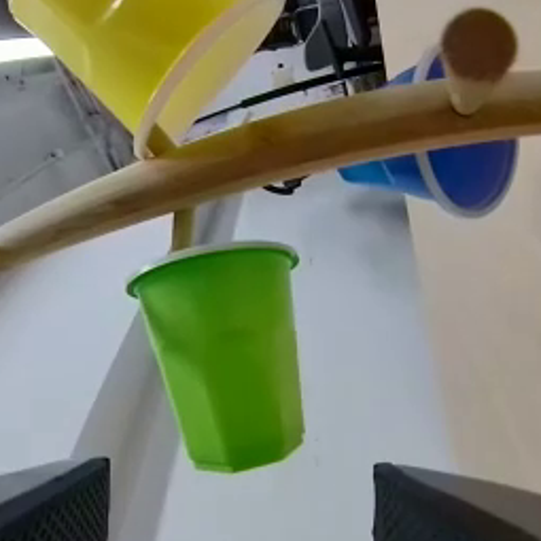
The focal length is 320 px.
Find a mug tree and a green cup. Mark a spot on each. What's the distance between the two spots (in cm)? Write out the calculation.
Mug tree: pixel (406, 138), depth ~ 8.0 cm
Green cup: pixel (223, 359), depth ~ 10.3 cm
Offset in the image plane ~ 8.4 cm
Depth offset = 10.3 - 8.0 = 2.3 cm
Straight-line distance = sqrt(offset in the image plane**2 + depth offset**2) = sqrt(8.4**2 + 2.3**2) = 8.7 cm
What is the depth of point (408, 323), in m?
0.754
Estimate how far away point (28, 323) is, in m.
1.207
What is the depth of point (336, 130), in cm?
8.3
